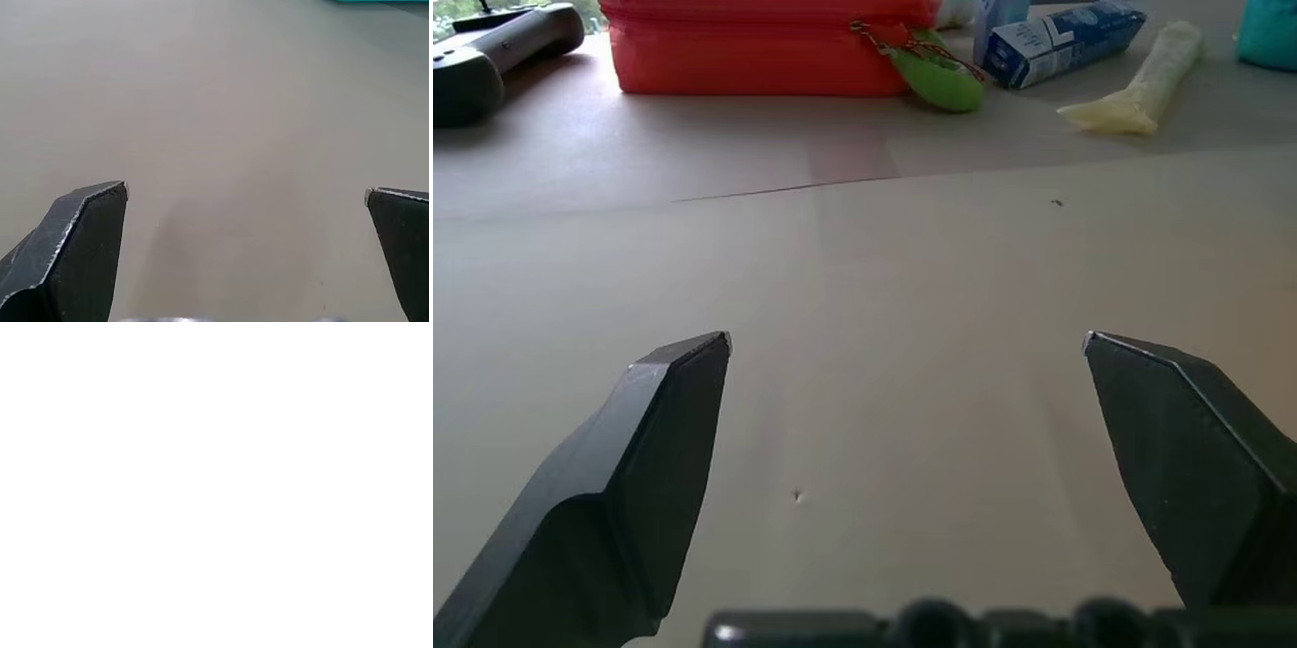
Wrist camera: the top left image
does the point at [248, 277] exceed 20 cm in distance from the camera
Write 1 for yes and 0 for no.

0

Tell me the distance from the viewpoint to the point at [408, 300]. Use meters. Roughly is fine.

Maybe 0.08 m.

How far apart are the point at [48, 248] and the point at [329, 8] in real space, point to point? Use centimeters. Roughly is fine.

Around 22 cm.

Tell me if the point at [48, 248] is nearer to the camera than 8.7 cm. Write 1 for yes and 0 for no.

1

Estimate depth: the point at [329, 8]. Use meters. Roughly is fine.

About 0.24 m.

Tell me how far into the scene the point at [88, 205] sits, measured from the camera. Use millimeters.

Looks like 77 mm.

